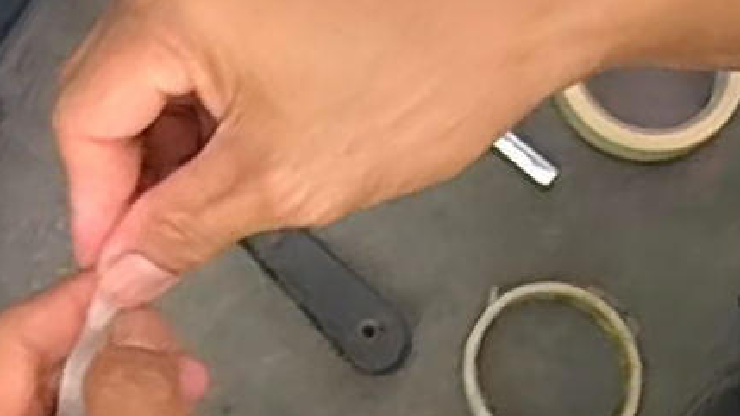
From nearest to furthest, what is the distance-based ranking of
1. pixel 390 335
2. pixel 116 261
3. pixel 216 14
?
pixel 216 14, pixel 116 261, pixel 390 335

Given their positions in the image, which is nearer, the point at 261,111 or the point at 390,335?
the point at 261,111

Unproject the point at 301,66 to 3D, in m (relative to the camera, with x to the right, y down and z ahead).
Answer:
(-0.015, -0.032, 0.276)

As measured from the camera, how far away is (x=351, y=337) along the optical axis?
591mm

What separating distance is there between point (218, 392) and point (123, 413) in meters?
0.314

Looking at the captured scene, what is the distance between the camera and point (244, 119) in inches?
11.43

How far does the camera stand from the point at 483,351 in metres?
0.598

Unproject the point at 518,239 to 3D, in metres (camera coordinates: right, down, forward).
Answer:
(0.075, 0.016, 0.621)

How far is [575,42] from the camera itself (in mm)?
281

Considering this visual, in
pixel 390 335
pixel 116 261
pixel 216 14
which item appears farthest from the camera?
pixel 390 335

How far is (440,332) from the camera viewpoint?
607 mm

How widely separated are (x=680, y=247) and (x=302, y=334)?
19.7 centimetres

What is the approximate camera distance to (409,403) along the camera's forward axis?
598 mm

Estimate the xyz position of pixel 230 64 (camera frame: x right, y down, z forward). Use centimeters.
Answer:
(-3.1, -3.2, 27.9)

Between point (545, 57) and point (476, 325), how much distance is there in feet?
1.066

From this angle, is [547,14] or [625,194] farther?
[625,194]

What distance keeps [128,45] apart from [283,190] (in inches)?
1.88

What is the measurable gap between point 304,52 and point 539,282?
0.344 m

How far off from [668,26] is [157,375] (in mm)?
147

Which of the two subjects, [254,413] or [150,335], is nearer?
[150,335]

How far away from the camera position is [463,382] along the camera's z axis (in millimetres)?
598

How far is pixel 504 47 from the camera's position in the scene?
27.9cm

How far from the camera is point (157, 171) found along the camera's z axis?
0.335m
